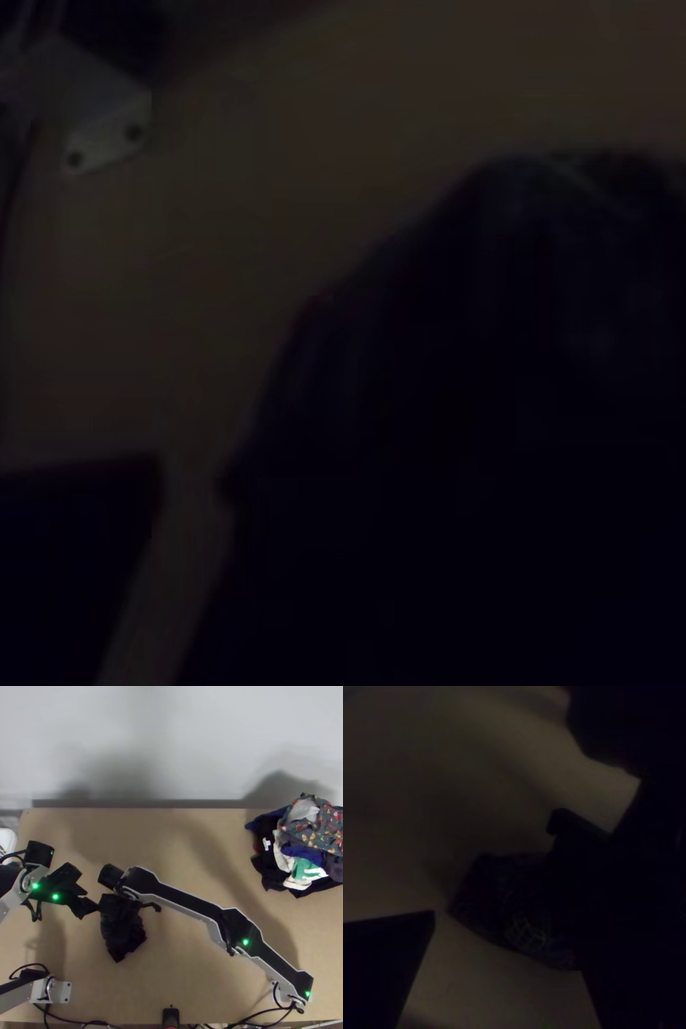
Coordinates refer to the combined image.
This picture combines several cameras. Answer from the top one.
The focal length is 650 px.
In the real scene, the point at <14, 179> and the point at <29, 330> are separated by 86 millimeters, point to point.
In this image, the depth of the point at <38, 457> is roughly 256 millimeters.
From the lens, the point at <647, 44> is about 153 millimeters away.
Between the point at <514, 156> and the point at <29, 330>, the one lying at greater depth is the point at <29, 330>.
